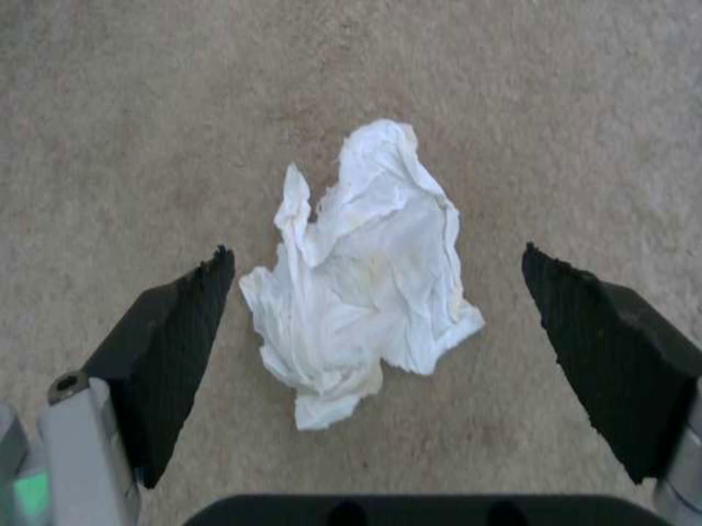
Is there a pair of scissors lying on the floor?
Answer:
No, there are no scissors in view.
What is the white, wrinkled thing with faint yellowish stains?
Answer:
A crumpled tissue or cloth
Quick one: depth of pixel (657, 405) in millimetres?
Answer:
Roughly 75 mm.
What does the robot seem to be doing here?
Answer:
It seems to be about to pick something up off the carpet with its open gripper.
